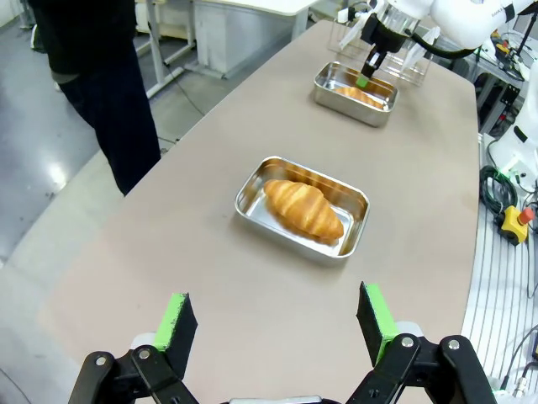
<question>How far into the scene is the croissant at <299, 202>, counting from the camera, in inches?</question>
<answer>~18.0in</answer>
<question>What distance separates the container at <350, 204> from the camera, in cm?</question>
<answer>~48.1cm</answer>
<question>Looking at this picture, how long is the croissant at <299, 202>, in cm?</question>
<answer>~14.0cm</answer>
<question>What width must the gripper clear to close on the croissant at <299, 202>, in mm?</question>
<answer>~67mm</answer>
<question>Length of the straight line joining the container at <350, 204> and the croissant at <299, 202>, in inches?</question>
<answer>~3.5in</answer>
